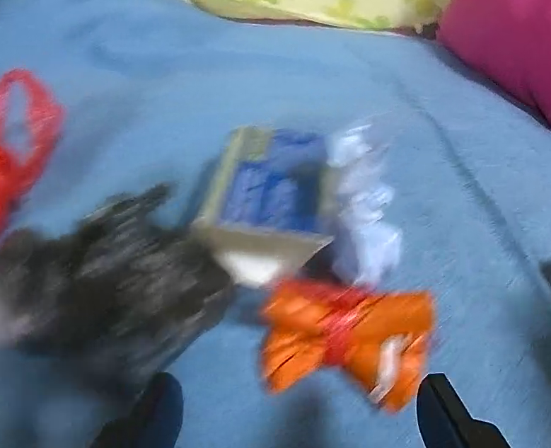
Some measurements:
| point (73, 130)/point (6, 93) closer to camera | point (6, 93) |
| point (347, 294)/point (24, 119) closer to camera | point (347, 294) |
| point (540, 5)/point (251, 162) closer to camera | point (251, 162) |
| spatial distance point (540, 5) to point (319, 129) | 337 mm |
